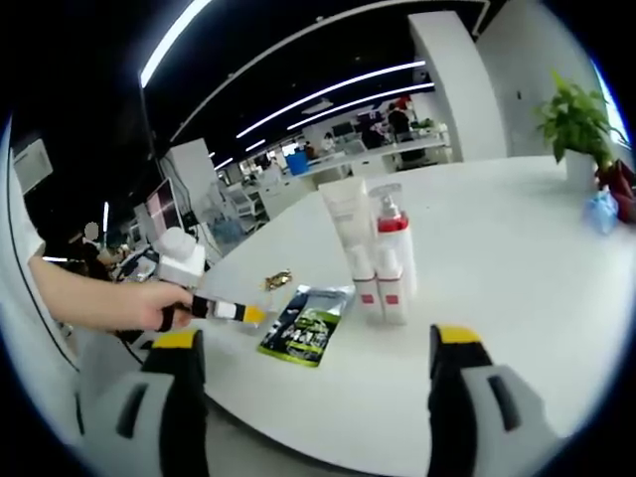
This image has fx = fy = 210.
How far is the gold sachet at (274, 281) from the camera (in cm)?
50.4
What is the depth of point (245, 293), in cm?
46.1
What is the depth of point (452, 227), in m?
0.397
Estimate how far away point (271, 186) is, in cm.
304.9
